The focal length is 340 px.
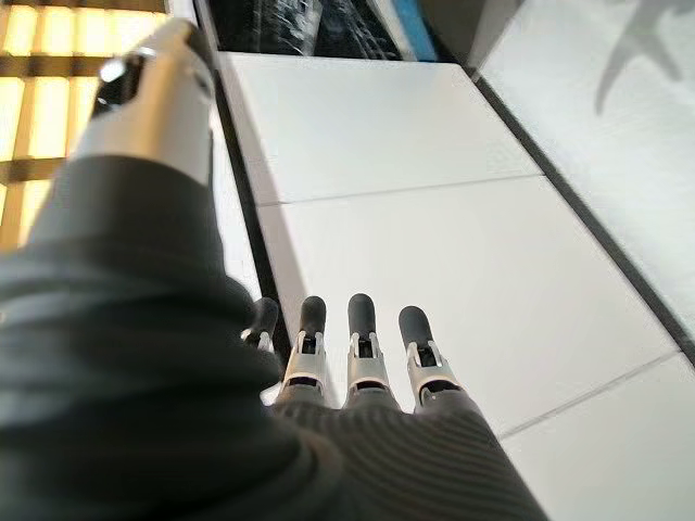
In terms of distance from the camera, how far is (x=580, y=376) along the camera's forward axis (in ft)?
1.674

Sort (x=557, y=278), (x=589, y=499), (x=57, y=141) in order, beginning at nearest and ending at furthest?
1. (x=589, y=499)
2. (x=557, y=278)
3. (x=57, y=141)

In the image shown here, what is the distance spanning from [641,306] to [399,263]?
45.2 cm

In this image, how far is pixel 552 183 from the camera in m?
0.758

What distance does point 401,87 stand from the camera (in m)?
0.843

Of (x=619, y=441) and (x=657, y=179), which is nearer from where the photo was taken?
(x=619, y=441)

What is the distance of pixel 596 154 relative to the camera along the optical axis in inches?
28.89

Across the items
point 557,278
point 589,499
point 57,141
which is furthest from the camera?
point 57,141

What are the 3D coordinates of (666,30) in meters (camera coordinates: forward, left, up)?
(0.608, -0.612, 0.378)

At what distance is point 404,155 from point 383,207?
0.159 metres

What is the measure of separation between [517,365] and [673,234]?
0.429 meters

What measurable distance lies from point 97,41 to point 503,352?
1929 mm

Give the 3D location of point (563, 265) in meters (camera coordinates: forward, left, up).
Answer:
(0.630, -0.436, -0.045)

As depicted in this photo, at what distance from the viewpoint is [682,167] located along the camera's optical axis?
1.998 ft

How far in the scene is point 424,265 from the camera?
1.850ft

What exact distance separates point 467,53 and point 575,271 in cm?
71.0

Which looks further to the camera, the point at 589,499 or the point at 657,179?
the point at 657,179

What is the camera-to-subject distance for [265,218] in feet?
1.807

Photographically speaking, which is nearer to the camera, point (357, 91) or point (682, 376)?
point (682, 376)

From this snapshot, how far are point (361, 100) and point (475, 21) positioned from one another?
48.5cm

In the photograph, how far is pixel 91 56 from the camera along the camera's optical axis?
57.69 inches

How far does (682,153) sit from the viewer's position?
0.608 meters

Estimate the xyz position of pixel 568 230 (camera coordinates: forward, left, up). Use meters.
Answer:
(0.686, -0.485, 0.021)
